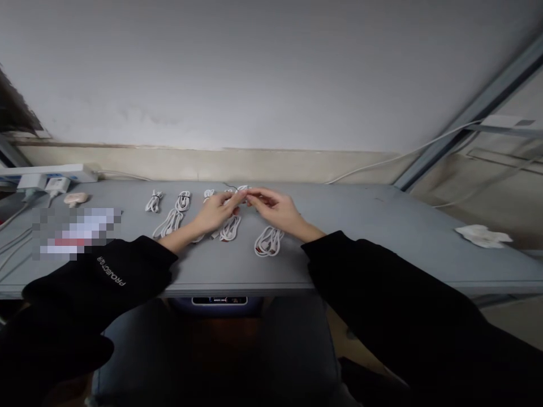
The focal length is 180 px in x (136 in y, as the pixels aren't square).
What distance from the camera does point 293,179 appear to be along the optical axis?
0.607 meters

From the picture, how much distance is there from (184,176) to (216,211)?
318mm

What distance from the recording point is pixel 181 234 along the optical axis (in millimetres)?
238

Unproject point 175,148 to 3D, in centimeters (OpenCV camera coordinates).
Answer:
(-25.6, -19.7, 43.3)

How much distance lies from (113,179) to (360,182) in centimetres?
78.6

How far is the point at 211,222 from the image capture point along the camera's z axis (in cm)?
26.0

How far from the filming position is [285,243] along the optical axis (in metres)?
0.350

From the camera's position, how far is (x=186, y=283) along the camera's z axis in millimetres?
232

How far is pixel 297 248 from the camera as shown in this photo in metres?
0.341

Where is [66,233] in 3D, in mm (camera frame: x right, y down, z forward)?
(-364, 73, 237)

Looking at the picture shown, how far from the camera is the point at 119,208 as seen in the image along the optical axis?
1.084ft

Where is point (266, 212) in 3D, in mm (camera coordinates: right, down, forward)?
(-10, 18, 293)

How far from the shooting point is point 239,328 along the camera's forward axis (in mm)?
471

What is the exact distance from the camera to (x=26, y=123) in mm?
292

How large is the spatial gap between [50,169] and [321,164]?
2.412 ft

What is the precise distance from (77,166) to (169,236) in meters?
0.408
